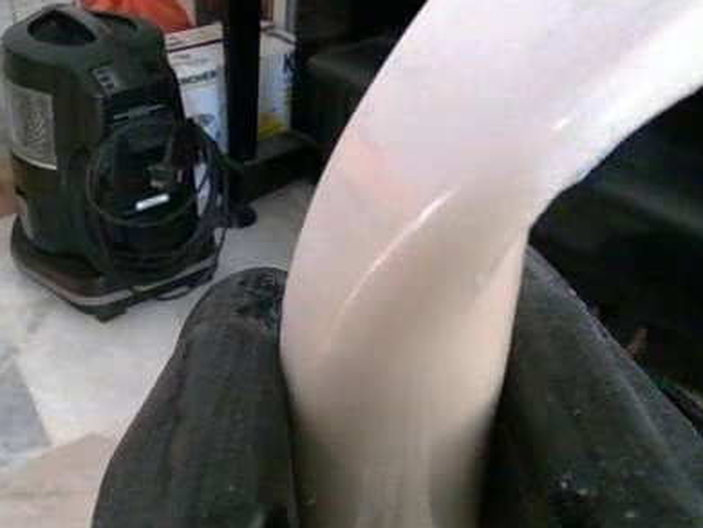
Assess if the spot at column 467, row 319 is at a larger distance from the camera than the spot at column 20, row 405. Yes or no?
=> No
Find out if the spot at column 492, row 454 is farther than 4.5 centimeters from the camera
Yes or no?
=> Yes
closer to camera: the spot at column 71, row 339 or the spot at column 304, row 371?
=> The spot at column 304, row 371
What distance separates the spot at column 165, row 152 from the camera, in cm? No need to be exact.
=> About 105 centimeters
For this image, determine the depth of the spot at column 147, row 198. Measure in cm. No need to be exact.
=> About 107 centimeters
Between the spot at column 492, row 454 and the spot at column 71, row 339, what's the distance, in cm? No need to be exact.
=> About 115 centimeters
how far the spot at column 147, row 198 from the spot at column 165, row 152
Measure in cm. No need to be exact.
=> About 8 centimeters
